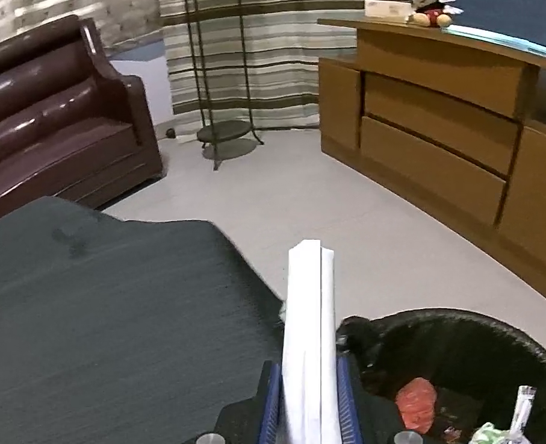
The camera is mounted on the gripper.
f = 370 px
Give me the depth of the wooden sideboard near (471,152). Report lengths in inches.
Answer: Its depth is about 38.6 in.
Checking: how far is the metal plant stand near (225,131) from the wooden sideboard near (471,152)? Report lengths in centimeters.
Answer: approx 118.4 cm
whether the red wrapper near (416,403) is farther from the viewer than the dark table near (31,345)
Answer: yes
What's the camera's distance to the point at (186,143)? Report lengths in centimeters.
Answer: Depth: 209.0 cm.
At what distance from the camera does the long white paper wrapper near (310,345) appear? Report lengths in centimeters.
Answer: I'd estimate 12.4 cm.
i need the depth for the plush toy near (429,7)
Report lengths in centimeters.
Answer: Around 105.5 cm.
